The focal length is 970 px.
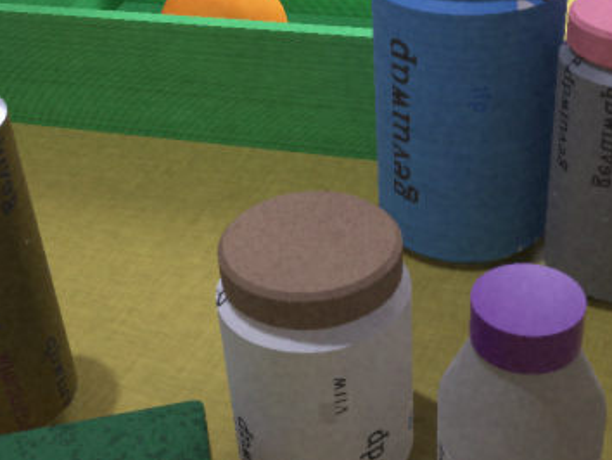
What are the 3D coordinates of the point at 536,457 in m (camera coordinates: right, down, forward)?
(0.060, 0.059, 0.256)

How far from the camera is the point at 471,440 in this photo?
262 mm

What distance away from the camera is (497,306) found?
253 millimetres

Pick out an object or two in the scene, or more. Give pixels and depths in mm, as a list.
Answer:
- bottle (519, 441): 255 mm
- jar (467, 76): 398 mm

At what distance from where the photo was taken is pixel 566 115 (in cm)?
39.2

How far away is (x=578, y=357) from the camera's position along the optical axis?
25.8 cm

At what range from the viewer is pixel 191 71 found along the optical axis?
21.56 inches

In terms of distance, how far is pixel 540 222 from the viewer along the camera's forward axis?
457 mm

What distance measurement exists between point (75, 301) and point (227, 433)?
0.116 metres

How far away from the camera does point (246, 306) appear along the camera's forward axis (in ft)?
1.007

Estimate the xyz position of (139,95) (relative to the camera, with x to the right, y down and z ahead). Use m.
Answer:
(-0.097, -0.078, 0.569)

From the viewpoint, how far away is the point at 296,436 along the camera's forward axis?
1.071ft
